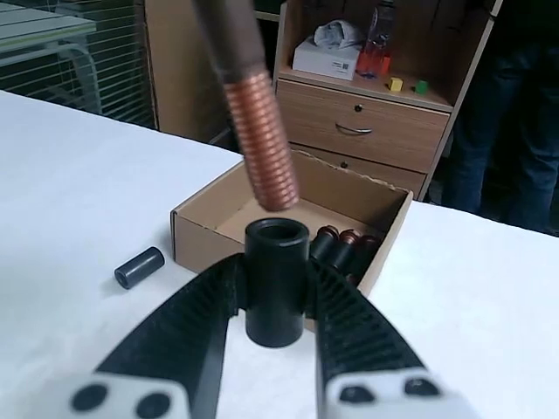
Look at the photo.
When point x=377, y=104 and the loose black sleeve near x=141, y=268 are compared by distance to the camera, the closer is the loose black sleeve near x=141, y=268.
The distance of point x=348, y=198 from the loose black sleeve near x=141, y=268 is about 205 mm.
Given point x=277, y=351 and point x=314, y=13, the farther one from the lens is point x=314, y=13.
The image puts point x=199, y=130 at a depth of 1435 mm.
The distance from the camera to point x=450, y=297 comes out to 329 mm.
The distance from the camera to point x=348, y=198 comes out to 394 mm.
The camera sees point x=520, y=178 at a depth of 1277 mm.
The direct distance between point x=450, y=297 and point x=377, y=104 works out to 865 mm.
